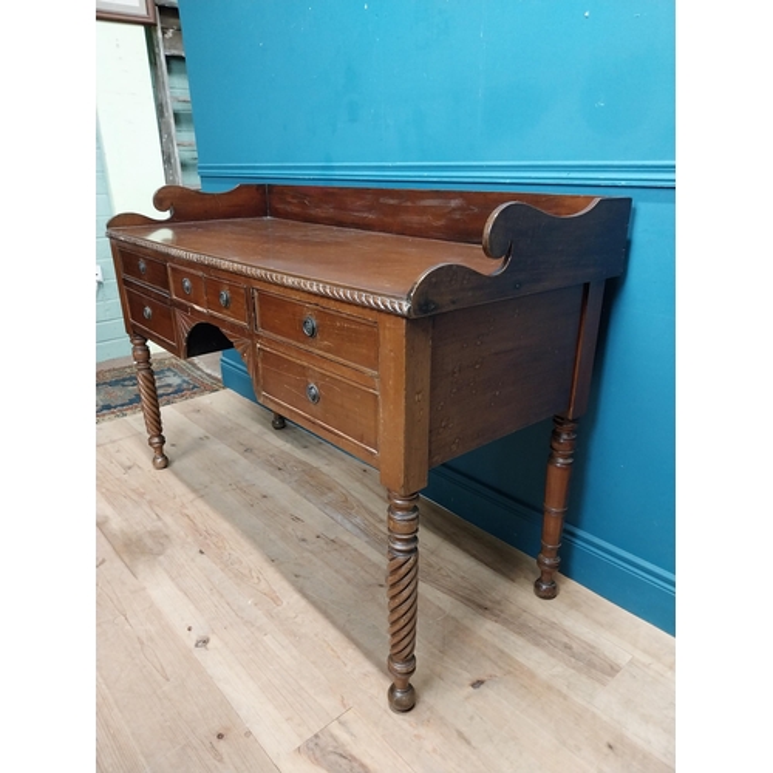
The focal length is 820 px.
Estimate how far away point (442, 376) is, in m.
1.775
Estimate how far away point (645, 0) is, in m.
1.881
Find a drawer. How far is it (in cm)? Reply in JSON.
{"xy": [320, 330], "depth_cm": 188.6}
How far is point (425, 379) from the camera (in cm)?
173.3
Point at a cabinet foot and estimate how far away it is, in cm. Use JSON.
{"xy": [402, 597], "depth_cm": 193.7}
